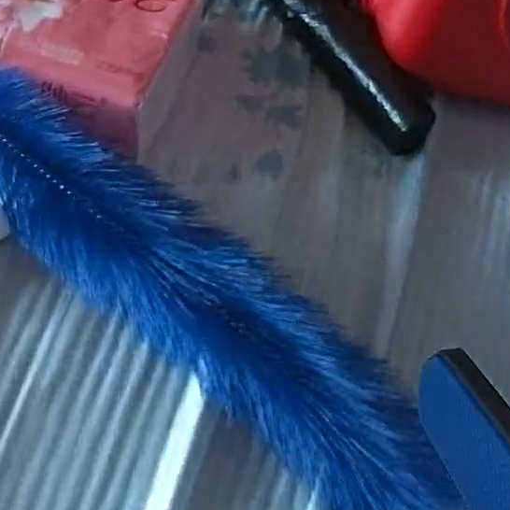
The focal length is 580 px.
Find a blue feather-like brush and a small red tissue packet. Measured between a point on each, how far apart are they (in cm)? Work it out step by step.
Blue feather-like brush: pixel (98, 219), depth ≈ 25.2 cm
Small red tissue packet: pixel (108, 37), depth ≈ 27.4 cm
Difference in the image plane ≈ 8.7 cm
Depth difference = 27.4 - 25.2 = 2.2 cm
Total distance = sqrt(difference in the image plane^2 + depth difference^2) = sqrt(8.7^2 + 2.2^2) = 9.0 cm
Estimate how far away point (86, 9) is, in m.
0.284
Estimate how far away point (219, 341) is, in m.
0.230
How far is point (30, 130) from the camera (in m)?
0.266
